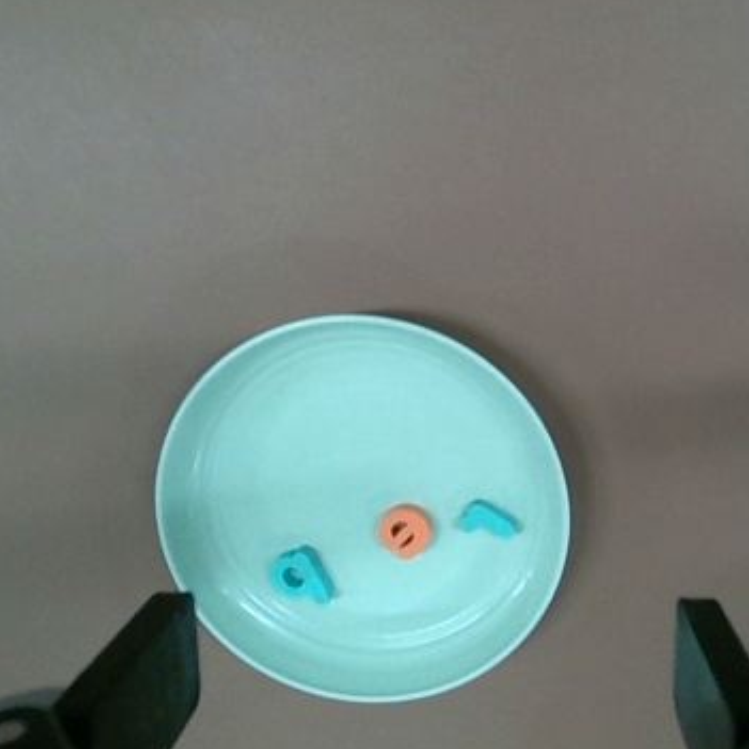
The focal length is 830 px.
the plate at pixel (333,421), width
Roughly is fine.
20 cm.
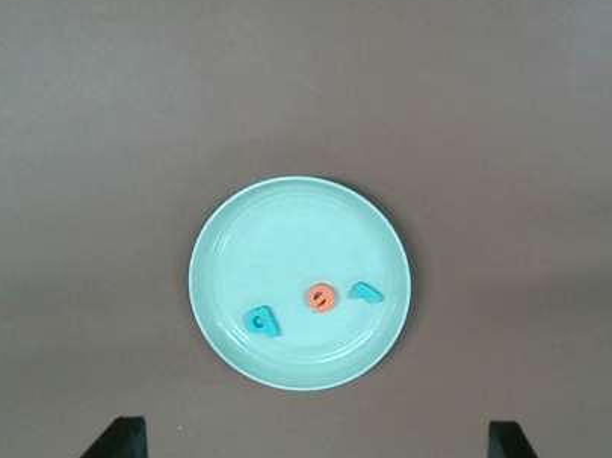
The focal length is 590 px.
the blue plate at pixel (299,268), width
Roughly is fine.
20 cm.
